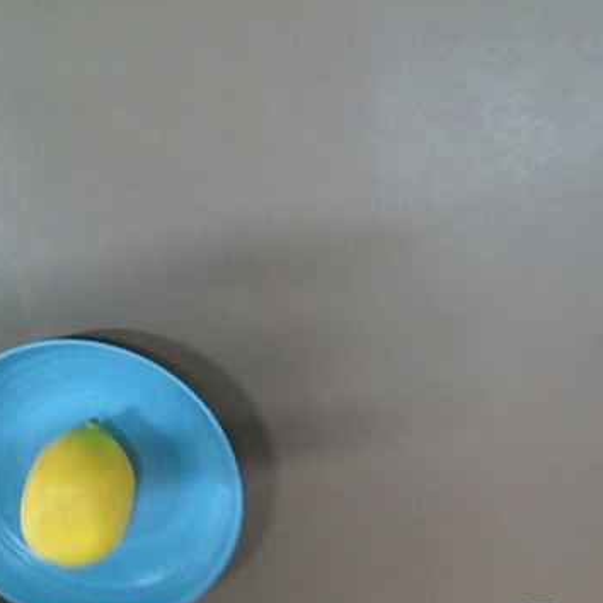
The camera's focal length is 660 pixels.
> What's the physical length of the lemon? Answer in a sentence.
The actual length of the lemon is close to 86 millimetres.
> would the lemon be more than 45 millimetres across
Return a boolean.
true
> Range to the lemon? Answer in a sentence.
The estimated depth of the lemon from the camera is 385 millimetres.
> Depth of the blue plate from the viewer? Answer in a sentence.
The blue plate appears at a camera distance of 435 millimetres.
